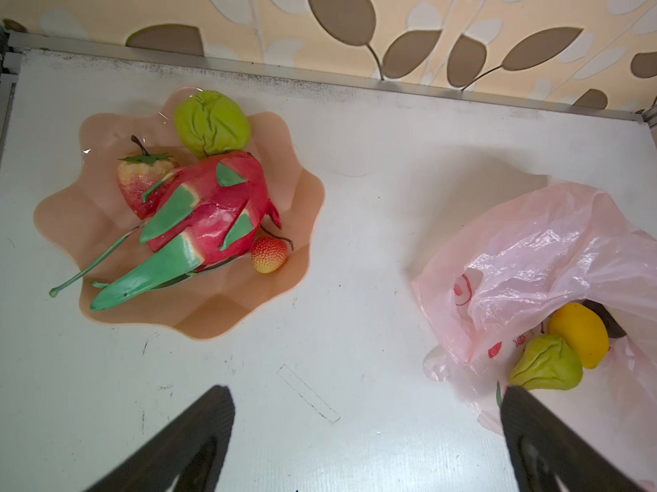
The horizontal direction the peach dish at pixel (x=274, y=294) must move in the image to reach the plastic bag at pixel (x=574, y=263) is right.
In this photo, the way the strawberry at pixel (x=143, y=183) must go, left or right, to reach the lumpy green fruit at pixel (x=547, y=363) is right.
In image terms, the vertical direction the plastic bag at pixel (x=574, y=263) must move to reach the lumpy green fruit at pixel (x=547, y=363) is down.
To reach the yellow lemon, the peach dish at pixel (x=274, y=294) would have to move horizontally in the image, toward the right.
